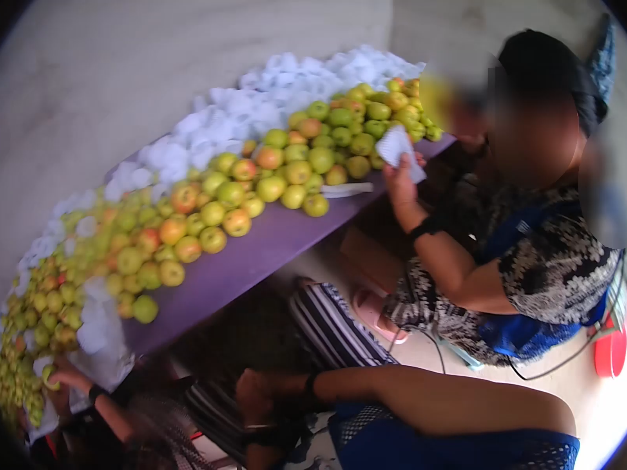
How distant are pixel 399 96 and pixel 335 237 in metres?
0.551

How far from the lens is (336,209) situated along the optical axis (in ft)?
2.001

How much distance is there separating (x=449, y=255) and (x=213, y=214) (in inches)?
20.25

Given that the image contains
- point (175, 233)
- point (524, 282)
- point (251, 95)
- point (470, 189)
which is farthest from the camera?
point (251, 95)

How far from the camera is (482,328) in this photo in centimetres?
40.3

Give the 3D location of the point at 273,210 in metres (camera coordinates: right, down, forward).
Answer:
(-0.102, -0.063, 0.600)

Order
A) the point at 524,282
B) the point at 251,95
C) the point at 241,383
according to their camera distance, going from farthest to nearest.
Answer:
1. the point at 251,95
2. the point at 241,383
3. the point at 524,282

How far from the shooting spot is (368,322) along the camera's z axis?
0.816 meters

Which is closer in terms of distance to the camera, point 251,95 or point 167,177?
point 167,177

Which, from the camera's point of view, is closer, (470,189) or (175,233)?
(175,233)

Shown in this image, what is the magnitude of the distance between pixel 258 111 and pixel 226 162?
8.37 inches

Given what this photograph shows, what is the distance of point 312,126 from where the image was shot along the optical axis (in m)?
0.603

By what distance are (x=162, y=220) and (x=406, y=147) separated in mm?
598

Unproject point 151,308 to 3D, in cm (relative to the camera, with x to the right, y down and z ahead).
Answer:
(-37.4, 17.1, 44.5)

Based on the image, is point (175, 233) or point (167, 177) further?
point (167, 177)

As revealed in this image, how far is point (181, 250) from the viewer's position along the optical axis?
0.502m

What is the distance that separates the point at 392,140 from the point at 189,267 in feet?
1.731

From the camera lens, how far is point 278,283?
91.1 centimetres

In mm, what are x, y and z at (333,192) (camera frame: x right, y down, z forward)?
(51, -110, 620)

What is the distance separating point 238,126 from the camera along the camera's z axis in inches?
26.45

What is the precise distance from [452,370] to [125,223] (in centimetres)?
130.7

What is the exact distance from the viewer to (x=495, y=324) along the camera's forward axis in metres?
0.368

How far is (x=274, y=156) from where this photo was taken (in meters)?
0.589
